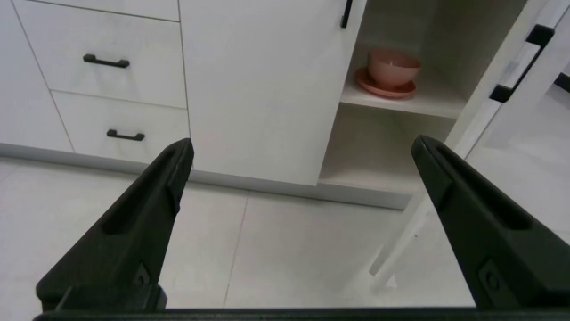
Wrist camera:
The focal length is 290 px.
Q: Judge whether the shelf at [428, 103] lies more than 100 cm away from the camera.
A: no
Q: how far is point [309, 75] from the shelf at [428, 103] in real life
Report lengths in centimetres. Number only.
A: 34.2
Q: What distance is point [48, 224] from the camera at (centimetres)? Number only.
A: 81.0
Q: Please estimate how far point [48, 224] lies from point [386, 42]. Report lengths in centimetres. Number only.
A: 124.7
Q: From this vantage point, how far off is point [18, 234] (centimetres)? Number only.
A: 77.8
Q: What's the as-the-crow-flies distance from point [286, 28] to point [18, 234] (centimetres)? Number only.
A: 87.6
